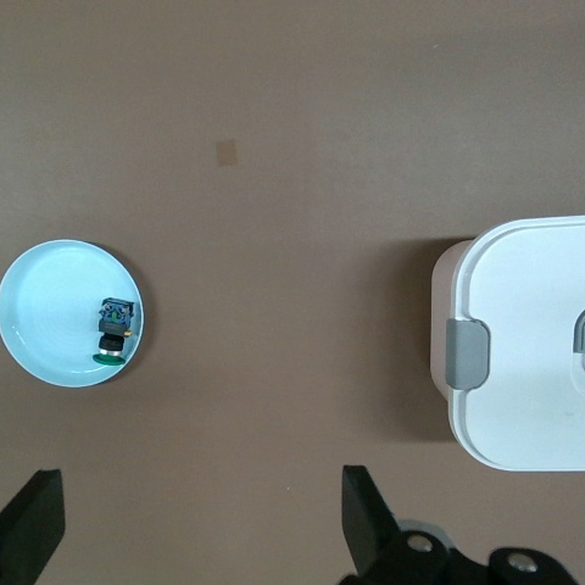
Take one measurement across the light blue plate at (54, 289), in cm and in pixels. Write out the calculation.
Physical span ≈ 18.5 cm
Opposite edges: (70, 240), (70, 386)
Span in pixels = 386 - 240 = 146 px
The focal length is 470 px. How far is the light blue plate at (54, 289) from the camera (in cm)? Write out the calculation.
Depth = focal length × physical span / span in pixels = 470 × 18.5 / 146 = 59.6 cm
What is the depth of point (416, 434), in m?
0.601
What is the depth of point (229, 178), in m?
0.570
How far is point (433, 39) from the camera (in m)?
0.538
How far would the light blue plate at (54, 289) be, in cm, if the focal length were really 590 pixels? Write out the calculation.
Depth = focal length × physical span / span in pixels = 590 × 18.5 / 146 = 74.8 cm
